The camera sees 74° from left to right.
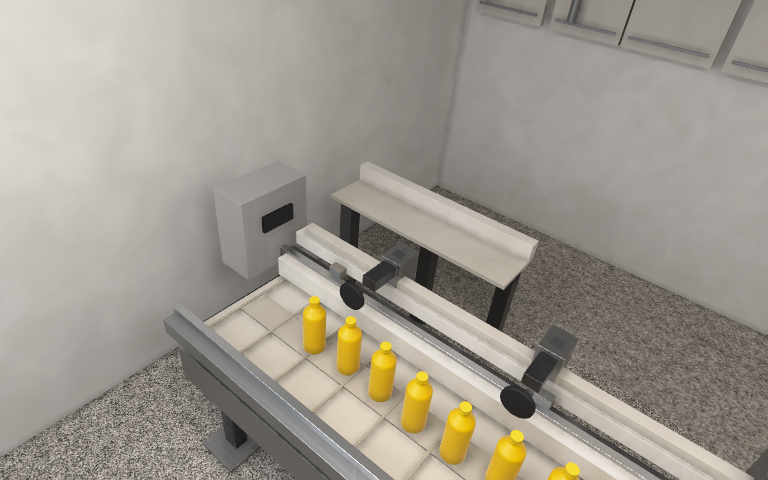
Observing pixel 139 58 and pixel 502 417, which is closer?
pixel 502 417

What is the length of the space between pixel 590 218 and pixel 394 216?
2.22 metres

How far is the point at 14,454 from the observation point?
2.79 meters

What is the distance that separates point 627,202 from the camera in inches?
170.76

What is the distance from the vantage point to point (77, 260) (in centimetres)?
262.7

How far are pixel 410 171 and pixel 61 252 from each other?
3.17 metres

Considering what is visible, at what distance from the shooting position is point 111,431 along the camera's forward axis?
115.99 inches

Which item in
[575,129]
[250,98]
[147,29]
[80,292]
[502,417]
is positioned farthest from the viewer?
[575,129]

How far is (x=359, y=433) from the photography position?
2.16 m

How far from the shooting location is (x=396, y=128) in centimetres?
445.7

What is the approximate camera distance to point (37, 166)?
227.9 centimetres

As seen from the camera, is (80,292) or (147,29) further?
(80,292)

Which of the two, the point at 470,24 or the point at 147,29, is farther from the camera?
the point at 470,24

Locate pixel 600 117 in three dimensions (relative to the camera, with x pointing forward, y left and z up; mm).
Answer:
(4181, -1788, 1012)

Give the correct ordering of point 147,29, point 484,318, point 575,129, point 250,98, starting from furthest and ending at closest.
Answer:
point 575,129
point 484,318
point 250,98
point 147,29

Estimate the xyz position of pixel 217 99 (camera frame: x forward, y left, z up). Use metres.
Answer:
(2.874, 0.945, 0.798)

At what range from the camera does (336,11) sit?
3.30 m

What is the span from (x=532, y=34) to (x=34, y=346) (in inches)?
163.23

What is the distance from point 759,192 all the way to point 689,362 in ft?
4.41

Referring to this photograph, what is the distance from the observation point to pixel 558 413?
2185 millimetres

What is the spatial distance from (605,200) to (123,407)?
4.03 m

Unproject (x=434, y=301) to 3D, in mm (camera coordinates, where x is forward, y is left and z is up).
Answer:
(2424, -242, -294)

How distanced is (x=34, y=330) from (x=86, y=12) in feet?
5.23
